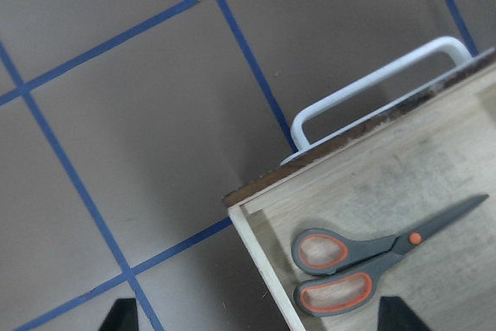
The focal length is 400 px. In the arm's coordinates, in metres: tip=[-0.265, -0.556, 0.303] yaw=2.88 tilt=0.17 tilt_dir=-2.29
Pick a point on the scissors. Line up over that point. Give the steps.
Scissors: pixel (354, 265)
Where the gripper would land: (227, 227)
Offset right in the image ≈ 0.096 m
Offset up in the image ≈ -0.020 m
Image right, in the arm's axes = (cos(yaw), sin(yaw)) = (cos(2.88), sin(2.88)) = (-0.966, 0.259)
Image up, in the arm's axes = (-sin(yaw), cos(yaw)) = (-0.259, -0.966)
Move = offset right × image right + offset up × image up = 0.096 × (-0.966, 0.259) + (-0.020) × (-0.259, -0.966) = (-0.088, 0.044) m
Target = tip + move = (-0.265, -0.556) + (-0.088, 0.044) = (-0.353, -0.512) m
Distance to move = √((-0.088)² + 0.044²) = 0.098 m
Already lined up (within 0.02 m)? 0.098 ≥ 0.02, so no
